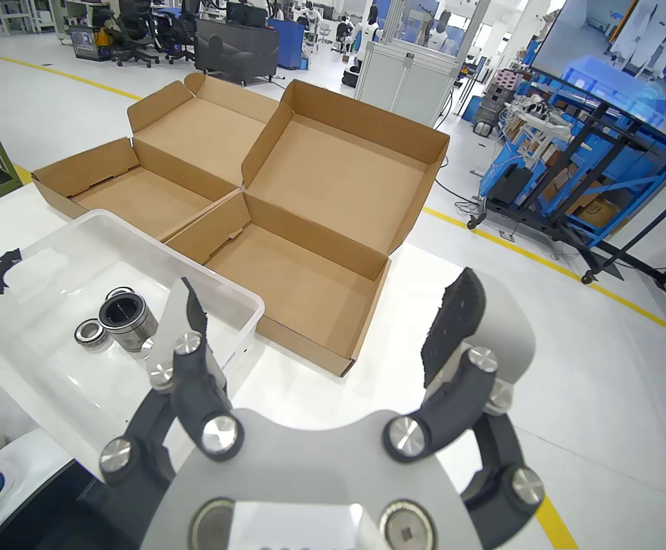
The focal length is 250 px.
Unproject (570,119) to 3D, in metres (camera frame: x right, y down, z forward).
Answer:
(2.002, -1.180, 1.826)

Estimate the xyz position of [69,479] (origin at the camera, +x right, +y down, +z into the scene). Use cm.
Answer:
(-48.3, 40.9, 40.7)

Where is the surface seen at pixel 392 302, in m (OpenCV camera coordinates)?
(0.124, 0.072, 0.459)

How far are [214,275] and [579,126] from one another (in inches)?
104.70

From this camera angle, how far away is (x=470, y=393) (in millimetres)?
67

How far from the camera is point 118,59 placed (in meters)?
2.81

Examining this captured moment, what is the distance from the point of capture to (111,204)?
47.8 cm

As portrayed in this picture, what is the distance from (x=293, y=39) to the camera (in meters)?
3.66

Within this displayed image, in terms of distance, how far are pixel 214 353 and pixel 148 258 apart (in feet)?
0.57

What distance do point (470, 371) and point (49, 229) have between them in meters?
0.65

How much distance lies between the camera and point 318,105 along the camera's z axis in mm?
480

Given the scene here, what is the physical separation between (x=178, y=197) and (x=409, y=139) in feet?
1.60

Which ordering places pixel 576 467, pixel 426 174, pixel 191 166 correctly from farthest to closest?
pixel 576 467 > pixel 191 166 > pixel 426 174

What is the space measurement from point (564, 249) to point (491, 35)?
409.5 cm

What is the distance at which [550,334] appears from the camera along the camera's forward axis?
1.31 meters

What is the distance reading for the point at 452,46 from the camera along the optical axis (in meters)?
2.29

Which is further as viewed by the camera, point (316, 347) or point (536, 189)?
point (536, 189)

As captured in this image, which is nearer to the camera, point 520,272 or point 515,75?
point 520,272

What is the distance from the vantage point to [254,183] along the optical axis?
488 millimetres

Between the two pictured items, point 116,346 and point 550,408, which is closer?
point 116,346

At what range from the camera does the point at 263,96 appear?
1.931 feet

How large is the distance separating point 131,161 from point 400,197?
0.60 m

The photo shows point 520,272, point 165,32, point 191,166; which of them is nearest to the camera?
point 191,166
